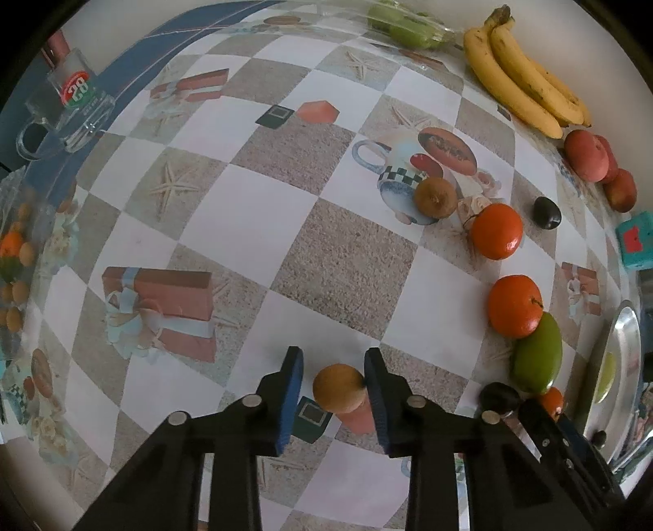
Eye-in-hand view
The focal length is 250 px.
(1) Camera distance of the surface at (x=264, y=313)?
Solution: 5.1 in
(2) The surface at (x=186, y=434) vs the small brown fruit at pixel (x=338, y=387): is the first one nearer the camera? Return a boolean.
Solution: true
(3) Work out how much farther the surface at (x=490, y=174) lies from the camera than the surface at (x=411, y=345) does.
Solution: 1.0 in
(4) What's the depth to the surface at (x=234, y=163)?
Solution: 5.6 in
